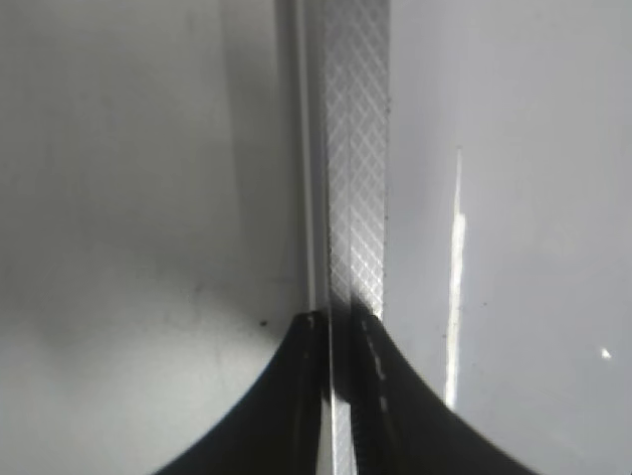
[request] Find the difference in distance from the camera, the point at <583, 323> versus the point at <10, 91>. Round it. Write numbers in words.
[reply] seven centimetres
[request] What is the depth value of the point at <616, 275>? Round it. Write numbers in words.
[reply] fifteen centimetres
[request] Which is nearest the camera out of the point at <45, 135> and the point at <221, 410>?
[reply] the point at <45, 135>
[request] Is the distance from the camera to the point at <114, 203> smaller than the distance from the camera to the point at <506, 391>? Reply YES or NO.
[reply] YES
